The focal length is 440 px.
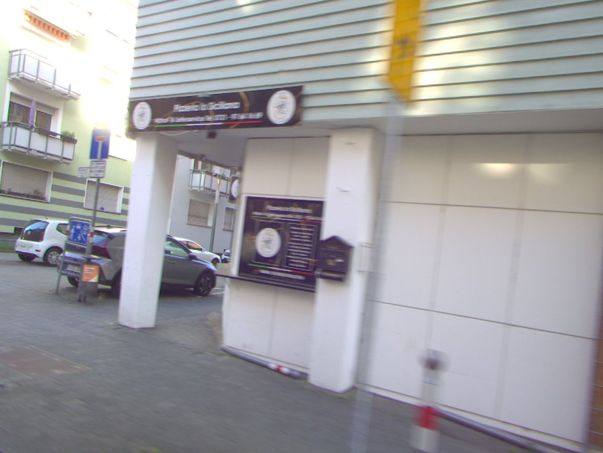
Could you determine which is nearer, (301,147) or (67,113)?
(301,147)

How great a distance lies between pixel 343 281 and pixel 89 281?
550 cm

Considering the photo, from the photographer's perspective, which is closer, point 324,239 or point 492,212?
point 492,212

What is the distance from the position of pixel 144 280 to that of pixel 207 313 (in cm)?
265

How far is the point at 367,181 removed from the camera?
5053 millimetres

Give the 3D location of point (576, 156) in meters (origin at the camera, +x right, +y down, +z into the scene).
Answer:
(2.72, -0.66, 4.47)

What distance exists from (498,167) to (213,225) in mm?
19675

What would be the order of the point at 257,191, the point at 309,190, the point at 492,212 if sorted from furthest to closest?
1. the point at 257,191
2. the point at 309,190
3. the point at 492,212

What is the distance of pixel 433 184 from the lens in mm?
5097

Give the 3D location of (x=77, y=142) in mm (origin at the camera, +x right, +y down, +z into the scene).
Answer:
(-10393, -3710, 20655)

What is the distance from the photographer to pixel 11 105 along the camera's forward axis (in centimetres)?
1862

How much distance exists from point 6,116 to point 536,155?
782 inches

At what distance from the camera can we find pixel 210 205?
26299mm

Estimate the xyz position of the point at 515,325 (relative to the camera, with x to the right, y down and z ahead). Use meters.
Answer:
(2.21, 0.98, 4.55)

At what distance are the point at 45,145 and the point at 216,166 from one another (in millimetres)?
13167

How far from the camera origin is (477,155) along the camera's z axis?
4914 millimetres

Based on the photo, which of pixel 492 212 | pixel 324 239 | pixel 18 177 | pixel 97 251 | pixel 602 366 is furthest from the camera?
pixel 18 177

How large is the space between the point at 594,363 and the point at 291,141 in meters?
4.21

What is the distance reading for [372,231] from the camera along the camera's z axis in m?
5.32

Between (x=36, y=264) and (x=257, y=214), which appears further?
(x=36, y=264)

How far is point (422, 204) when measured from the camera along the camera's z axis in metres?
5.14

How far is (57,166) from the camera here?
1994 centimetres

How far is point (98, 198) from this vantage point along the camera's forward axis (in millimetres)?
22221
